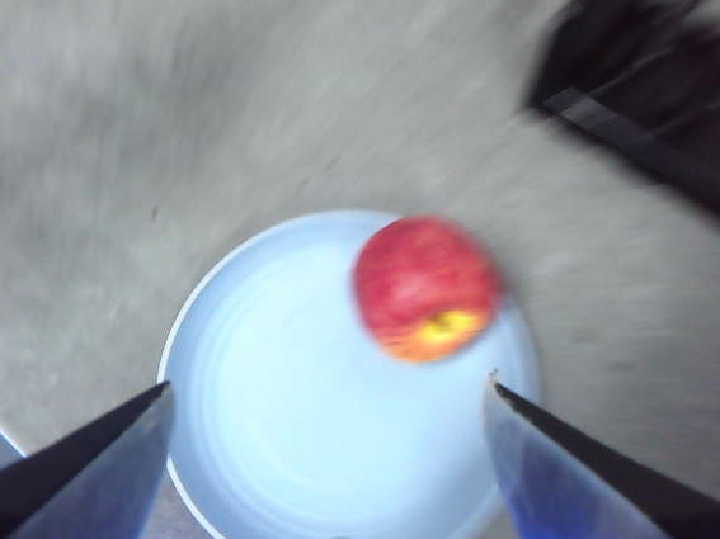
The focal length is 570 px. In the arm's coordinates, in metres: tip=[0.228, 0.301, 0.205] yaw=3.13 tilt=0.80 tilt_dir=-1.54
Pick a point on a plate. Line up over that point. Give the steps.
Plate: pixel (286, 415)
Going straight down, the gripper lands at: (345, 481)
Offset right in the image ≈ -0.033 m
Offset up in the image ≈ 0.036 m
Image right, in the arm's axes = (cos(yaw), sin(yaw)) = (cos(3.13), sin(3.13)) = (-1.000, 0.012)
Image up, in the arm's axes = (-sin(yaw), cos(yaw)) = (-0.012, -1.000)
Move = offset right · image right + offset up · image up = -0.033 · (-1.000, 0.012) + 0.036 · (-0.012, -1.000) = (0.033, -0.036) m
Goal = tip + move = (0.228, 0.301) + (0.033, -0.036) = (0.261, 0.265) m
Distance to move = √(0.033² + (-0.036)²) = 0.049 m
Lined up to begin with (within 0.02 m)? 0.049 ≥ 0.02, so no
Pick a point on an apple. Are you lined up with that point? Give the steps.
Apple: pixel (426, 288)
Going straight down, the gripper lands at: (345, 481)
Offset right in the image ≈ 0.038 m
Offset up in the image ≈ 0.075 m
Image right, in the arm's axes = (cos(yaw), sin(yaw)) = (cos(3.13), sin(3.13)) = (-1.000, 0.012)
Image up, in the arm's axes = (-sin(yaw), cos(yaw)) = (-0.012, -1.000)
Move = offset right · image right + offset up · image up = 0.038 · (-1.000, 0.012) + 0.075 · (-0.012, -1.000) = (-0.039, -0.075) m
Goal = tip + move = (0.228, 0.301) + (-0.039, -0.075) = (0.189, 0.226) m
Distance to move = √((-0.039)² + (-0.075)²) = 0.085 m
Lined up (within 0.02 m)? 0.085 ≥ 0.02, so no
